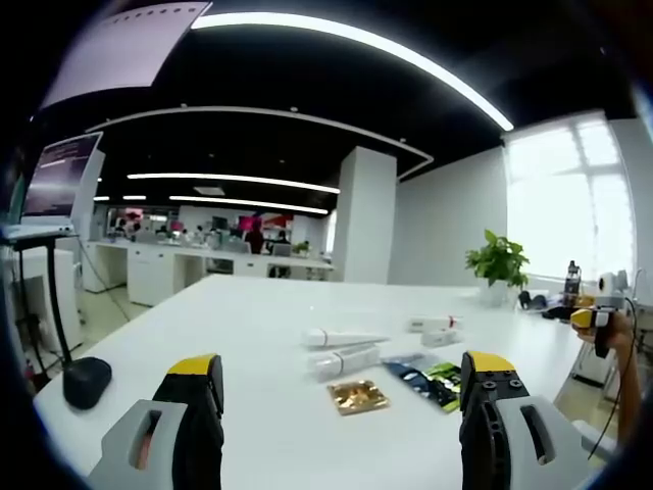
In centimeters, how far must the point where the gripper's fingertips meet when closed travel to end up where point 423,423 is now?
16.8

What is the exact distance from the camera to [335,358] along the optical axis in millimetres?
275

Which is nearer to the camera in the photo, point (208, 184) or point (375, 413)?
point (375, 413)

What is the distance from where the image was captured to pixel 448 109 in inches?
72.25

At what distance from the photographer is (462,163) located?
8.162 ft

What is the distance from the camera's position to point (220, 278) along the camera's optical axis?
0.899 metres

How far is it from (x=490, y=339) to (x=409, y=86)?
7.968ft

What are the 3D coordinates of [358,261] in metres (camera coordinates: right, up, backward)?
(0.319, -0.075, -3.138)

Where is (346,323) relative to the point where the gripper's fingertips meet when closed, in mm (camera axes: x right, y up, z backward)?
(26, -110, -383)

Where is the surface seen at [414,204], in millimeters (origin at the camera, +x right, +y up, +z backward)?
(1344, 895, -3483)

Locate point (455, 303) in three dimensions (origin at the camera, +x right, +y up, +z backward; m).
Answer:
(0.490, -0.193, -0.782)

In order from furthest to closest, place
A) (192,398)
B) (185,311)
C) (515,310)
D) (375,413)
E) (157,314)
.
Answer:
(515,310) → (185,311) → (157,314) → (375,413) → (192,398)

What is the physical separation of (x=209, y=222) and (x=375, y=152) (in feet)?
13.594

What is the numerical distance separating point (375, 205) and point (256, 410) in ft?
10.451

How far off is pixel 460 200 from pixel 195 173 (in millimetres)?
5085

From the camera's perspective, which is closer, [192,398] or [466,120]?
[192,398]

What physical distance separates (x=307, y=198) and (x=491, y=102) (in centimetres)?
428.6

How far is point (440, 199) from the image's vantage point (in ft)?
9.583

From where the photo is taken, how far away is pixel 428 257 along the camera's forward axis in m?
3.097

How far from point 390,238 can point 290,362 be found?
10.355ft

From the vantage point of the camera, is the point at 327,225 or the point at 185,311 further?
the point at 327,225

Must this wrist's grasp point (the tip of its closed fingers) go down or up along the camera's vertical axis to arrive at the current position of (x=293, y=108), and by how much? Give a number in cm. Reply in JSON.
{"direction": "up", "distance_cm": 192.5}

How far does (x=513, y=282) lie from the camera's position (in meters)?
0.787

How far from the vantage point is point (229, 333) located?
0.358 metres

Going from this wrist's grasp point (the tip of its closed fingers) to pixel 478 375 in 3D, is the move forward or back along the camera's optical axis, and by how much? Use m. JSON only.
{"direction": "back", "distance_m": 0.052}

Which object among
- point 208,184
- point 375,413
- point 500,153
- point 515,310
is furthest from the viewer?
point 208,184

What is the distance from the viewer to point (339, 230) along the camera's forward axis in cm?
339.0
